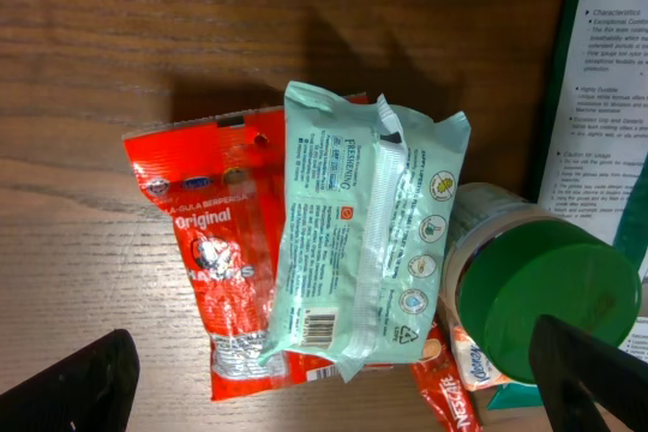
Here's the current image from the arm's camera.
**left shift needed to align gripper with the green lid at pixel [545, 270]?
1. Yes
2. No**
2

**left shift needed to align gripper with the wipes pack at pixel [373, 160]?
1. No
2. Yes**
1

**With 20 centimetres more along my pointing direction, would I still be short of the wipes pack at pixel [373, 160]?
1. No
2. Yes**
1

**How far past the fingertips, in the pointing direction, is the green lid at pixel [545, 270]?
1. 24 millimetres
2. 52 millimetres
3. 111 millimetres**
2

